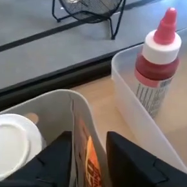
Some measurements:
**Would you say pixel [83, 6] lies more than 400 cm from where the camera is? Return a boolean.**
False

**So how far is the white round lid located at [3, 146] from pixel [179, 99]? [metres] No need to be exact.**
I get 0.21 m.

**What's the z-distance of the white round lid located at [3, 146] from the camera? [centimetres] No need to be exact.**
Somewhere near 10 cm.

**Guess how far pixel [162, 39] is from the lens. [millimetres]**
It's about 167 mm away.

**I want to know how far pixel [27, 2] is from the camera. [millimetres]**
Approximately 1988 mm.

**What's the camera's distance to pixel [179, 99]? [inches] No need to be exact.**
It's about 10 in away.

